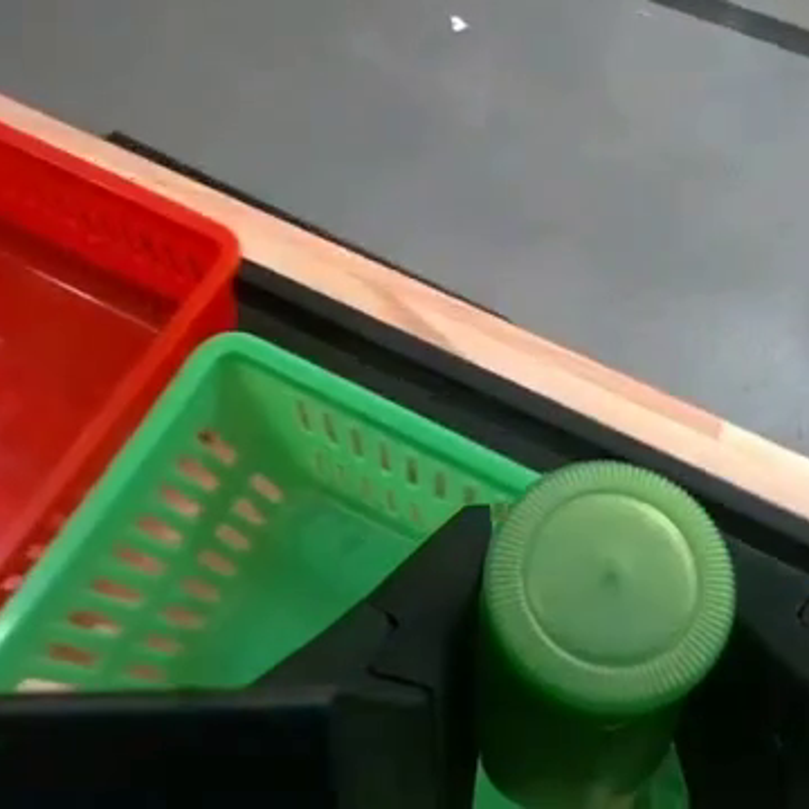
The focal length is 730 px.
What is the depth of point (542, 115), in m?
1.35
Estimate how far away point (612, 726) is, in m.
0.07
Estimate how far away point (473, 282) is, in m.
1.20
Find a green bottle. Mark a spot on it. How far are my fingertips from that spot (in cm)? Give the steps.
Where the fingertips would meet: at (574, 528), depth ≈ 10.9 cm
Green bottle: at (607, 596), depth ≈ 6.9 cm
Ahead = object depth - fingertip depth = 6.9 - 10.9 = -4.0 cm
Right of the fingertips ≈ -0.1 cm
Down from the fingertips ≈ 0.0 cm
Distance = √(ahead² + right² + down²) = √((-4.0)² + (-0.1)² + 0.0²) = 4.0 cm
